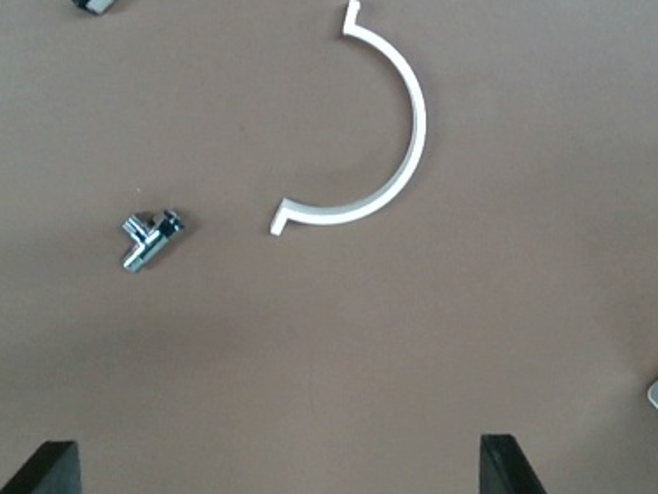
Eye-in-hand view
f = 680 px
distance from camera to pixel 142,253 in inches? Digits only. 21.9
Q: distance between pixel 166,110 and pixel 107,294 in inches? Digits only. 6.5
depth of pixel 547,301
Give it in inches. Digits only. 23.2
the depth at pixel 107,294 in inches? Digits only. 22.9
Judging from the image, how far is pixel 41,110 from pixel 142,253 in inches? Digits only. 5.6
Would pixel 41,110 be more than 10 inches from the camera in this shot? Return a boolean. True
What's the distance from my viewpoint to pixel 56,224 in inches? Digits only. 22.2
